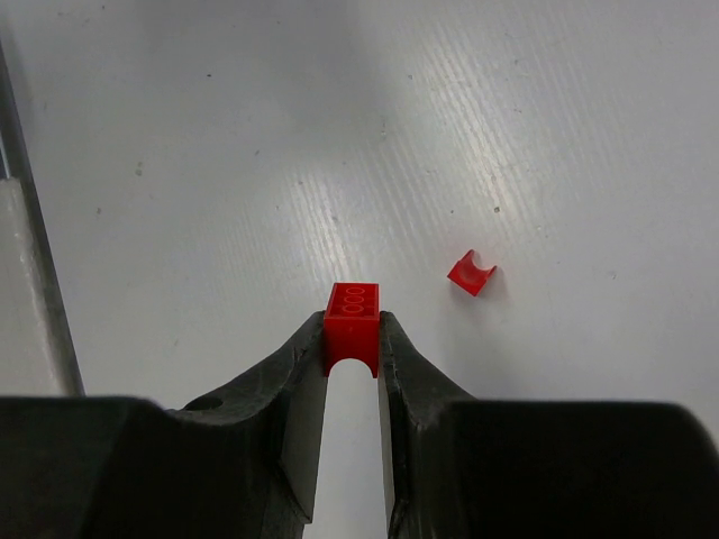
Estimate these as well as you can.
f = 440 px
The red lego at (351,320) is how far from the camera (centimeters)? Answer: Looks like 12.7 centimeters.
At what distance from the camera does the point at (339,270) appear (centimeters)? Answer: About 24.6 centimeters from the camera.
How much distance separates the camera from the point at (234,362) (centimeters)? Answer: Roughly 25.9 centimeters from the viewpoint.
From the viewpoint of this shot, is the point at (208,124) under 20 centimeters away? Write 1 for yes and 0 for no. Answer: 0
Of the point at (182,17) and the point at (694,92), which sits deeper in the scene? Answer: Looks like the point at (182,17).
